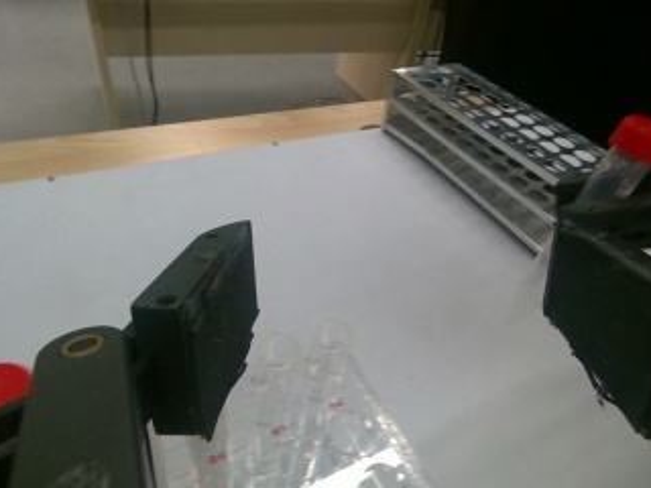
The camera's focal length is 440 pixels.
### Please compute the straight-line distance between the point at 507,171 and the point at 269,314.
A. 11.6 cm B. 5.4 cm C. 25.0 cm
C

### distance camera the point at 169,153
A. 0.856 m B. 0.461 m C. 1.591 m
B

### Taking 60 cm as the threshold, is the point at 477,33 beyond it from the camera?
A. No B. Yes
B

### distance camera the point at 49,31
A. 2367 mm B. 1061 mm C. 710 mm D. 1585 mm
A

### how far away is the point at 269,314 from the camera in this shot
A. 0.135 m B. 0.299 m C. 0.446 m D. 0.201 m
B

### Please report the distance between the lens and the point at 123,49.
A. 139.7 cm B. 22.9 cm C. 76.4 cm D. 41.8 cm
A

